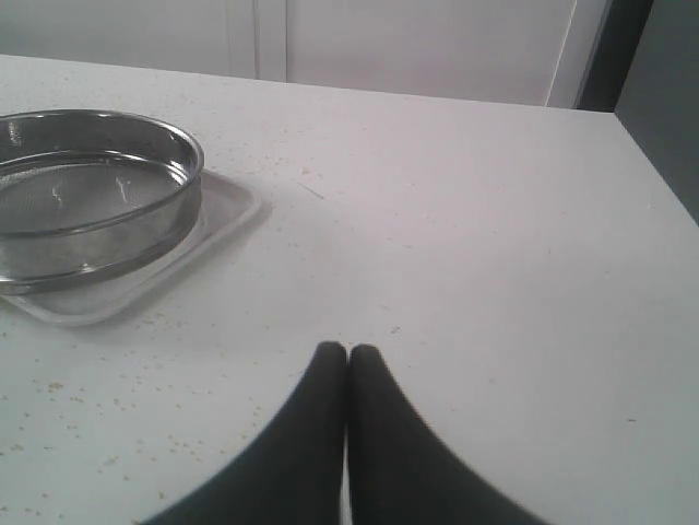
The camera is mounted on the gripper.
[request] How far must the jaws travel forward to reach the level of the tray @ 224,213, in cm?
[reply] ~34 centimetres
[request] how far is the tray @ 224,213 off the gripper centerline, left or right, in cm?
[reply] 10 centimetres to the left
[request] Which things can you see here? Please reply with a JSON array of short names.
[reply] ["sieve", "clear plastic tray", "white table", "crumbs", "dark gripper fingers"]
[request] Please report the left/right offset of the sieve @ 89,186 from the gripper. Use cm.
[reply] 22 centimetres to the left
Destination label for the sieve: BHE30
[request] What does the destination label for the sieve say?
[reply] The sieve's destination label says BHE30.
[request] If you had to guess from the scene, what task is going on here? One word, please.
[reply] Sifting
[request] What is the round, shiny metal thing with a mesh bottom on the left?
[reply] A metal sieve
